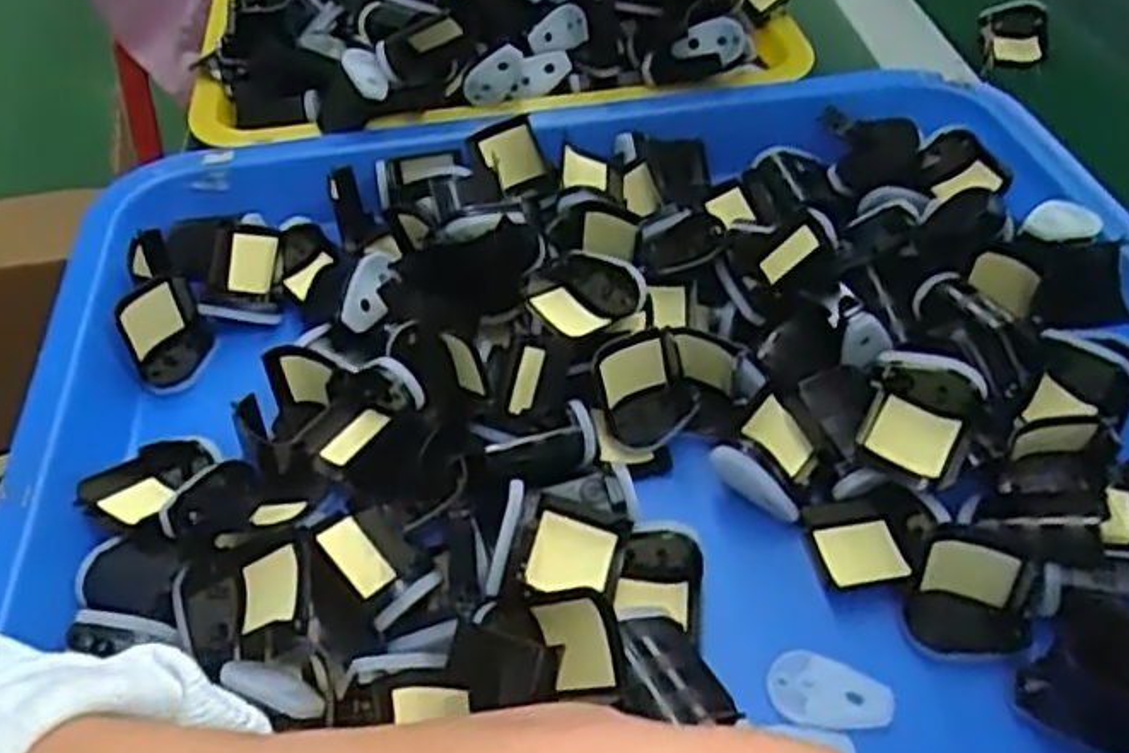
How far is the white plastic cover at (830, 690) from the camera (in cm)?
29.8
